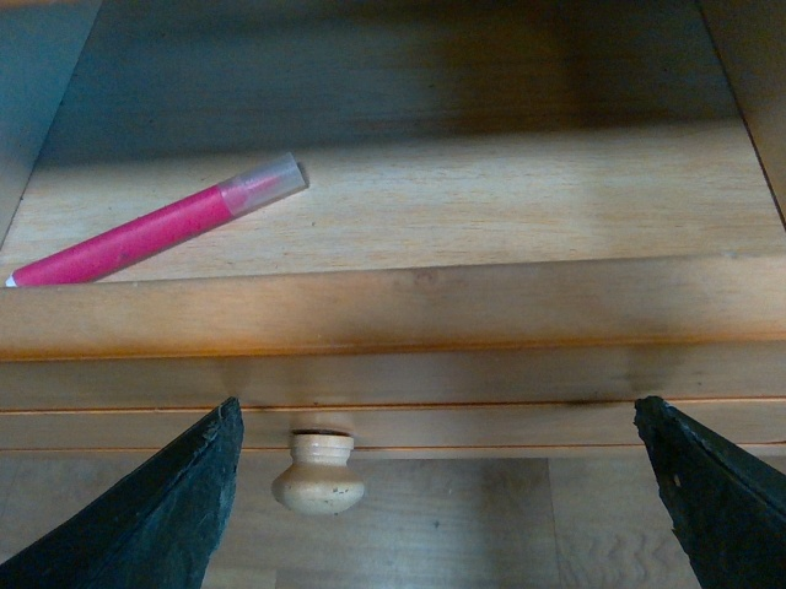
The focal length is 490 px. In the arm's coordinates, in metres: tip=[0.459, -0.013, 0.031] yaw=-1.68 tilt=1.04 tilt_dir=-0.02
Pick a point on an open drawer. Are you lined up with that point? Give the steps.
Open drawer: pixel (393, 313)
Going straight down, the gripper lands at: (431, 410)
Error right in the image ~ -0.003 m
Error up in the image ~ 0.005 m
Image right, in the arm's axes = (cos(yaw), sin(yaw)) = (cos(-1.68), sin(-1.68)) = (-0.109, -0.994)
Image up, in the arm's axes = (-sin(yaw), cos(yaw)) = (0.994, -0.109)
Move = error right * image right + error up * image up = -0.003 * (-0.109, -0.994) + 0.005 * (0.994, -0.109) = (0.005, 0.002) m
Target = tip + move = (0.459, -0.013) + (0.005, 0.002) = (0.464, -0.011) m
Length of the move = sqrt(0.005**2 + 0.002**2) = 0.005 m
Lined up (within 0.02 m)? 0.005 < 0.02, so yes
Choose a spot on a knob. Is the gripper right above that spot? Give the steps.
Knob: pixel (318, 473)
Going straight down, the gripper lands at: (431, 410)
Error right in the image ~ -0.028 m
Error up in the image ~ -0.009 m
Image right, in the arm's axes = (cos(yaw), sin(yaw)) = (cos(-1.68), sin(-1.68)) = (-0.109, -0.994)
Image up, in the arm's axes = (-sin(yaw), cos(yaw)) = (0.994, -0.109)
Move = error right * image right + error up * image up = -0.028 * (-0.109, -0.994) + (-0.009) * (0.994, -0.109) = (-0.006, 0.029) m
Target = tip + move = (0.459, -0.013) + (-0.006, 0.029) = (0.453, 0.016) m
Length of the move = sqrt((-0.006)**2 + 0.029**2) = 0.030 m
Lined up (within 0.02 m)? 0.030 >= 0.02, so no
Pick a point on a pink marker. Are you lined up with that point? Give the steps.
Pink marker: pixel (161, 236)
Going straight down, the gripper lands at: (431, 410)
Error right in the image ~ -0.107 m
Error up in the image ~ 0.085 m
Image right, in the arm's axes = (cos(yaw), sin(yaw)) = (cos(-1.68), sin(-1.68)) = (-0.109, -0.994)
Image up, in the arm's axes = (-sin(yaw), cos(yaw)) = (0.994, -0.109)
Move = error right * image right + error up * image up = -0.107 * (-0.109, -0.994) + 0.085 * (0.994, -0.109) = (0.096, 0.097) m
Target = tip + move = (0.459, -0.013) + (0.096, 0.097) = (0.555, 0.084) m
Length of the move = sqrt(0.096**2 + 0.097**2) = 0.136 m
Lined up (within 0.02 m)? 0.136 >= 0.02, so no
